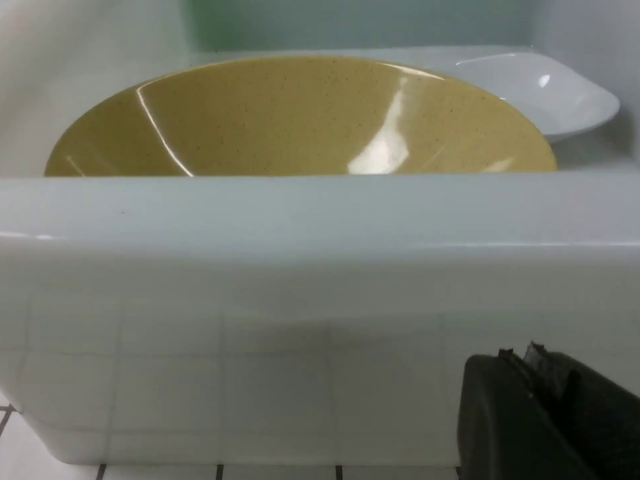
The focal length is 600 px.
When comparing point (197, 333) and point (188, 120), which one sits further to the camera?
point (188, 120)

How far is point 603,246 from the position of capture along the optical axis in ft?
0.448

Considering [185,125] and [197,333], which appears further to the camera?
[185,125]

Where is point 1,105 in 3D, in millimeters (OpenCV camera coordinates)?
(-126, -53, 233)

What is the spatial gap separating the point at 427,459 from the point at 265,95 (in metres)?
0.219

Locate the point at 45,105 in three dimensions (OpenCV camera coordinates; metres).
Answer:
(-0.126, -0.061, 0.271)

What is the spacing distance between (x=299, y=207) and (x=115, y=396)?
111 mm

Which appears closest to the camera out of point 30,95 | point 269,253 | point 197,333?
point 269,253

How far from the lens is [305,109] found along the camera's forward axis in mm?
356

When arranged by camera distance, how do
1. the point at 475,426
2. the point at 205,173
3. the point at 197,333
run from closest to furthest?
the point at 475,426
the point at 197,333
the point at 205,173

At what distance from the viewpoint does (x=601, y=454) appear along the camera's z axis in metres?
0.090

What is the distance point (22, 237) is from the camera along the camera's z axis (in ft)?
0.431

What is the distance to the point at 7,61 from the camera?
0.790ft

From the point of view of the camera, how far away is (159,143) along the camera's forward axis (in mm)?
318

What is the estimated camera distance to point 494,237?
135mm

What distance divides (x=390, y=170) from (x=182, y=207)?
0.212 metres

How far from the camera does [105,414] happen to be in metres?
0.212

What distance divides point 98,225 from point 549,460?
101 mm

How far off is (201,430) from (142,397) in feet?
0.096

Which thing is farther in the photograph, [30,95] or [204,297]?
[30,95]

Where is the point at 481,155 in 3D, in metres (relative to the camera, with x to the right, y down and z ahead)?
(0.078, -0.041, 0.297)

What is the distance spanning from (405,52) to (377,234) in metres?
0.500

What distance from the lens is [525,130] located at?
28.8 centimetres
